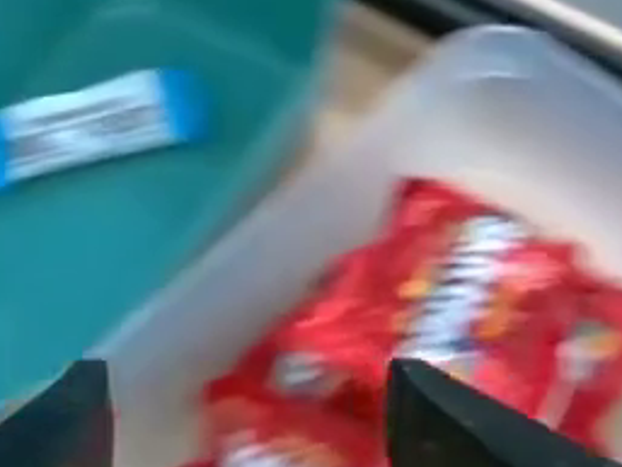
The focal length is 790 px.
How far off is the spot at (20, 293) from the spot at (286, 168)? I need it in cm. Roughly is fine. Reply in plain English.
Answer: roughly 11 cm
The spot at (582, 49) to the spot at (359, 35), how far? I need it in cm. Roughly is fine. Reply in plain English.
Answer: Roughly 8 cm in a straight line.
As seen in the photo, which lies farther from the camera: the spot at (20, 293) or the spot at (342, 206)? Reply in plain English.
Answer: The farther one is the spot at (20, 293).
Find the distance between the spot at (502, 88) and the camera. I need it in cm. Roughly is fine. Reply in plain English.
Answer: I'd say 26 cm.
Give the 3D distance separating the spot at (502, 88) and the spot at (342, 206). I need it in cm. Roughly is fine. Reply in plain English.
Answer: They're about 6 cm apart.
